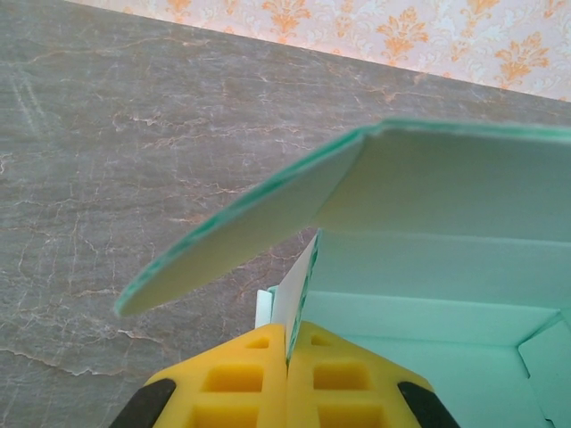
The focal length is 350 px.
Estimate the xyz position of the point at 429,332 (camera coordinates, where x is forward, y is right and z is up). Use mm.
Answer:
(183, 78, -61)

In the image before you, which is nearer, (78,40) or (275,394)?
(275,394)

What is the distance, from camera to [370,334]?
0.19 metres

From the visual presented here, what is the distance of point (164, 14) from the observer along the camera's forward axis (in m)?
0.46

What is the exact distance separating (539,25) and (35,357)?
0.54 metres

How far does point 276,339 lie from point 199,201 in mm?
179

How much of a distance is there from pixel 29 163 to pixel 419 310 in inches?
10.88

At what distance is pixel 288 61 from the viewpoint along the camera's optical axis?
413 millimetres

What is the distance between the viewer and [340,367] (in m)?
0.07

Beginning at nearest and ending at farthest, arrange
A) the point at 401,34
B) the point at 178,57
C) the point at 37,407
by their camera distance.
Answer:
1. the point at 37,407
2. the point at 178,57
3. the point at 401,34

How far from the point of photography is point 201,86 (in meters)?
0.35

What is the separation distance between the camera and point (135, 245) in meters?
0.22

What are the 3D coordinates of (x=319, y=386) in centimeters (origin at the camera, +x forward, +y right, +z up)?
(7.2, 0.8, -3.5)

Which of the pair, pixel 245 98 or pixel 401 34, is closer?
pixel 245 98

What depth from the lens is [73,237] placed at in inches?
8.49

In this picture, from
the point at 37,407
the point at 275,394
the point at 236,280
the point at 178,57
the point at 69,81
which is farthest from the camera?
the point at 178,57

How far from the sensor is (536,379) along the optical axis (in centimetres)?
17.6

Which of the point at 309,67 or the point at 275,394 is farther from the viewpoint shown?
the point at 309,67

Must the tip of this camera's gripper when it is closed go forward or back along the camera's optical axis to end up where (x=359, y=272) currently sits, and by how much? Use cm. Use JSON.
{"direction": "forward", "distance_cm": 4.2}

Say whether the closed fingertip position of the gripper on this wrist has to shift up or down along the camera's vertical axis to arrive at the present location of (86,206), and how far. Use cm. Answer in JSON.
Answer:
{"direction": "up", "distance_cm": 4.0}

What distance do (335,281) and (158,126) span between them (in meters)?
0.23

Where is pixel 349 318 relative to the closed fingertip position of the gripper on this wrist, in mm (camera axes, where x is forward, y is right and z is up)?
(81, 33, -17)

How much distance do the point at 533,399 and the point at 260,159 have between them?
0.23 metres

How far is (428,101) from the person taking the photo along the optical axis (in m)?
0.39

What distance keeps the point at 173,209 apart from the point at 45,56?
262 mm

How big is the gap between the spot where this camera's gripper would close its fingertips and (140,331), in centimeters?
11.8

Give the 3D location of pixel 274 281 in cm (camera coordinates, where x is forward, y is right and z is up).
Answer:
(21.1, -0.4, -4.0)
